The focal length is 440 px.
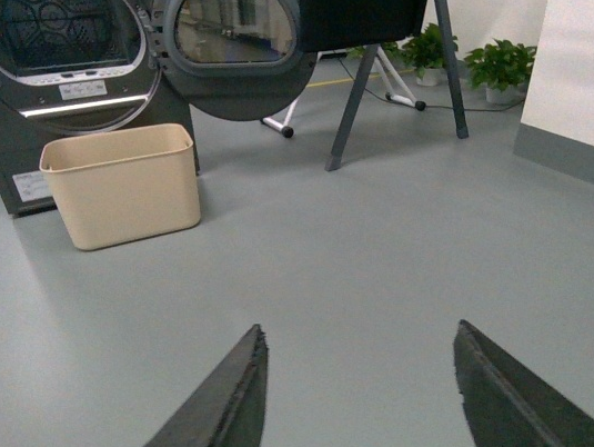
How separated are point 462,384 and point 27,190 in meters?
1.472

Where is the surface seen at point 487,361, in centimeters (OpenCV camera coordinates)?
(3.6, 2.6, 8.1)

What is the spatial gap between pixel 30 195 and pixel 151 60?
529mm

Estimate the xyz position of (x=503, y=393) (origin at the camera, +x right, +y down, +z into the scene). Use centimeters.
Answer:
(3.6, 3.0, 7.5)

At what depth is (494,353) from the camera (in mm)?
84

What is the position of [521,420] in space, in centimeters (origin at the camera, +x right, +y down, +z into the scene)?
(3.7, 3.2, 7.0)

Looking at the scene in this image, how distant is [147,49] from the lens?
51.05 inches

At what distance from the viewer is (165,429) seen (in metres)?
0.070

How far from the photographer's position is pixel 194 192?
123.0 centimetres

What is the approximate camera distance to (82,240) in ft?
3.802

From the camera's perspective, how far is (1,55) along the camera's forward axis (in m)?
1.181

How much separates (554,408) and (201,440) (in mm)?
56

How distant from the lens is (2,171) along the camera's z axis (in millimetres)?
1264

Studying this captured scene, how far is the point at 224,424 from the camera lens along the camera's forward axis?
0.229 ft

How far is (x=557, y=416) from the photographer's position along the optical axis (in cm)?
6.7

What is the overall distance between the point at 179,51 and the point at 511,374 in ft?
4.502

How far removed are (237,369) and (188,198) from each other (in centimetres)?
117.2
